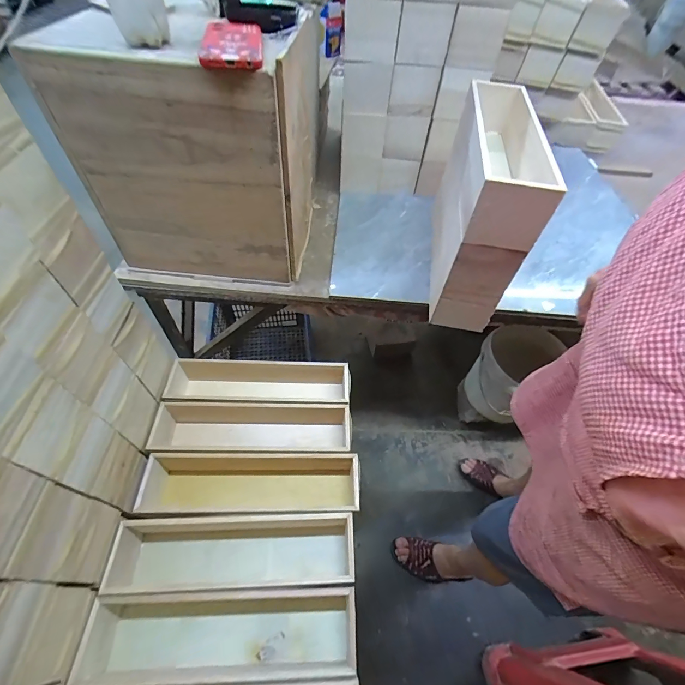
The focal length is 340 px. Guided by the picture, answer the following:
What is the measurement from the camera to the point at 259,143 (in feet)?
1.594

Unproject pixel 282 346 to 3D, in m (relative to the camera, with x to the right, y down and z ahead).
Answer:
(-0.247, 0.015, 1.409)

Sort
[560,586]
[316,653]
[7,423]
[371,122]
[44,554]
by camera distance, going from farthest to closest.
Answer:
[371,122]
[316,653]
[560,586]
[44,554]
[7,423]

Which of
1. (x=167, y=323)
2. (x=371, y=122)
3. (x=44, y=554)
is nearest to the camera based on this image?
(x=44, y=554)

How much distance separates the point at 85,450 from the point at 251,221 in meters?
0.428

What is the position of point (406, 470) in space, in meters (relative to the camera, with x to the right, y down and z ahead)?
(0.218, 0.440, 1.176)

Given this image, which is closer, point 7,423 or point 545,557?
point 7,423

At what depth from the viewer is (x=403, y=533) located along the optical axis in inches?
41.03

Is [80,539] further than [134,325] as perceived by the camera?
No

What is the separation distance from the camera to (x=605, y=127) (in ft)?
3.484

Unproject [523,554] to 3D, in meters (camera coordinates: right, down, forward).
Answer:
(0.287, 0.337, 0.545)

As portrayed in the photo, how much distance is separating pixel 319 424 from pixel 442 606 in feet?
2.200

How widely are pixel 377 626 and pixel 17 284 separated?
1.071 m

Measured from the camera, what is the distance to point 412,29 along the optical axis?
2.031 ft

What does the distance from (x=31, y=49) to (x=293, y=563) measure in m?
0.819

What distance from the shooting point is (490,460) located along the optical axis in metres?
1.198

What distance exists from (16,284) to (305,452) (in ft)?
1.600

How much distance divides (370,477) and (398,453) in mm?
135

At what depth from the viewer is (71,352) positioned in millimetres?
448

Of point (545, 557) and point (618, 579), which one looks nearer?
point (618, 579)

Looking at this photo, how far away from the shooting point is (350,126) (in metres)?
0.768

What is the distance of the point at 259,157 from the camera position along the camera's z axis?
0.502 metres

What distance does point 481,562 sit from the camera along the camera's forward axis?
2.889ft
